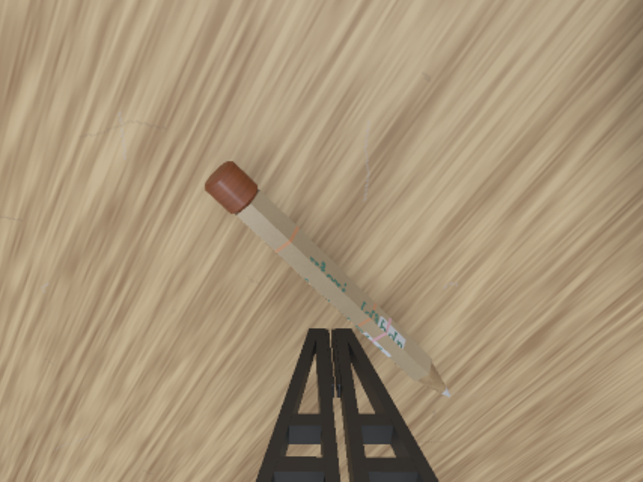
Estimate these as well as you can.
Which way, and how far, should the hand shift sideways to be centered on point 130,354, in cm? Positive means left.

6.9

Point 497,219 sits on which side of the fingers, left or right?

right

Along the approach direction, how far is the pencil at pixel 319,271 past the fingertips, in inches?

0.6

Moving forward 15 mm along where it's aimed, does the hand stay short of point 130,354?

yep

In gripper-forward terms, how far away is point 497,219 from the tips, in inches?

0.9

